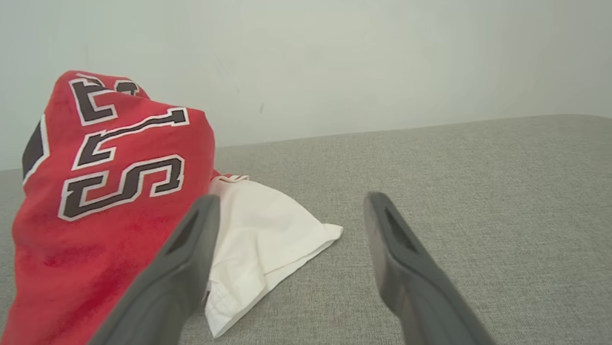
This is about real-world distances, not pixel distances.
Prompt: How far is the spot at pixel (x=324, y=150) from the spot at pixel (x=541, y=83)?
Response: 40.7 centimetres.

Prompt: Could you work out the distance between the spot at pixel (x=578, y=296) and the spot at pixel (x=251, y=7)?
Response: 54.1 centimetres.

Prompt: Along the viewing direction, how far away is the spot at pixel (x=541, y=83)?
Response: 57.9 centimetres.

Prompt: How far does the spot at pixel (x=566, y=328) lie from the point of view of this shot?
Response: 18.7 centimetres.

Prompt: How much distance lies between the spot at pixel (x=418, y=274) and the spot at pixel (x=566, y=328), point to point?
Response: 16.9 centimetres.

